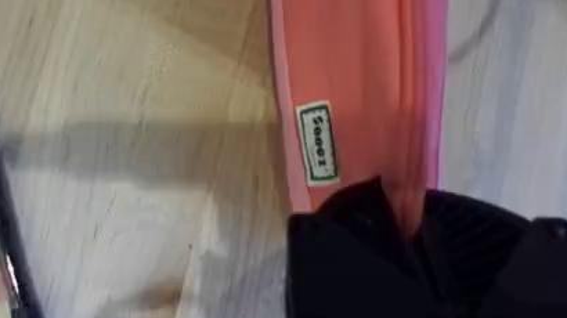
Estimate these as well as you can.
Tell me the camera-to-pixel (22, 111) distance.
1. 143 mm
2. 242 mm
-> 2.
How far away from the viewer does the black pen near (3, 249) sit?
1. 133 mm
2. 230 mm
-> 2.
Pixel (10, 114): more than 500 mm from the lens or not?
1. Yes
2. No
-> 2.
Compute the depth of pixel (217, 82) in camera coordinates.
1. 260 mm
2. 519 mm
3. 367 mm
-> 1.
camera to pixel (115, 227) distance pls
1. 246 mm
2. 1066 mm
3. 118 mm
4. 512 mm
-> 1.
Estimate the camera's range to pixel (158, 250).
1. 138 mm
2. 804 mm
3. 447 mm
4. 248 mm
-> 4.
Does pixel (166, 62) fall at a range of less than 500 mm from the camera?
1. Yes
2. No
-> 1.
